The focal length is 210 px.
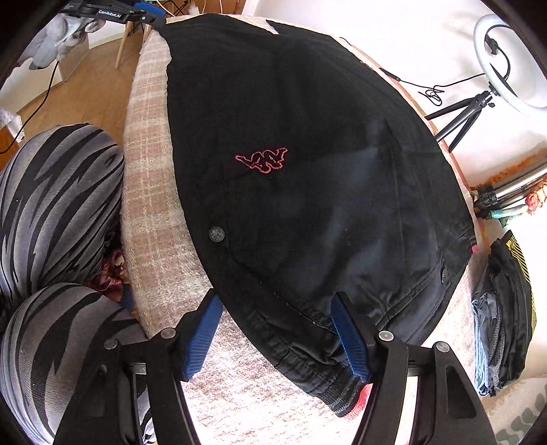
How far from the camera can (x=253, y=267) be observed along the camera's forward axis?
13.0 centimetres

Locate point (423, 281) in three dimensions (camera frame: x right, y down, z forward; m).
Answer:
(0.140, 0.042, 0.163)

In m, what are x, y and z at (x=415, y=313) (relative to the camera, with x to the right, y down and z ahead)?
(0.128, 0.069, 0.155)

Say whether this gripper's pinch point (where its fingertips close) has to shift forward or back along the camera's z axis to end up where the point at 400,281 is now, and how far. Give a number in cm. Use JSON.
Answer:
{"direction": "forward", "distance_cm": 3.0}

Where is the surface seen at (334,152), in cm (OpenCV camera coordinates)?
(5.0, -7.3, 16.8)

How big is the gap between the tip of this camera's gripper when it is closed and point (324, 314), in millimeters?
34

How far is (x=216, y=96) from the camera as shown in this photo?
16.1 centimetres

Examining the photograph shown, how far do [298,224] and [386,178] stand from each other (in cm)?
10.5

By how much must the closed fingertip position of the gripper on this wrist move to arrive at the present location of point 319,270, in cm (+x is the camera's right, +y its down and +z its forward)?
(2.8, -1.4, 1.2)

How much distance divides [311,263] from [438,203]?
232 mm

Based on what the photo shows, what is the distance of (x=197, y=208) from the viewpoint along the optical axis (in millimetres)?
129

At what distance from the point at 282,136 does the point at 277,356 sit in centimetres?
16.4

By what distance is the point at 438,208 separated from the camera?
0.227m

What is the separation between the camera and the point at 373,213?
167 millimetres

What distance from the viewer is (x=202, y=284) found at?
0.124 meters

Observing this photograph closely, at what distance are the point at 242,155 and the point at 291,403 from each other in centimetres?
18.3

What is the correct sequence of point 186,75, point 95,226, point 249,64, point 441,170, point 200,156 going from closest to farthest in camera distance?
point 95,226 → point 200,156 → point 186,75 → point 249,64 → point 441,170

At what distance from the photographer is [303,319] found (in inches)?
4.97

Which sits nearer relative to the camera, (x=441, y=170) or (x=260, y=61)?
(x=260, y=61)

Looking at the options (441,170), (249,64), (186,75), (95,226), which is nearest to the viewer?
(95,226)

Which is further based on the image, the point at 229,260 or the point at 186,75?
the point at 186,75

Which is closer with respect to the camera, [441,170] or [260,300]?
[260,300]

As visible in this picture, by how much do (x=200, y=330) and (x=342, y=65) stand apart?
1.434 ft

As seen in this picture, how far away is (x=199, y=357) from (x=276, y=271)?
73mm

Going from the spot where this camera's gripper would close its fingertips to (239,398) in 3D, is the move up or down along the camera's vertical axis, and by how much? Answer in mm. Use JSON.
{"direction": "down", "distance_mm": 68}

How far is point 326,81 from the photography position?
0.629 feet

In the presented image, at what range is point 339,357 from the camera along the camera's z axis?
0.123 meters
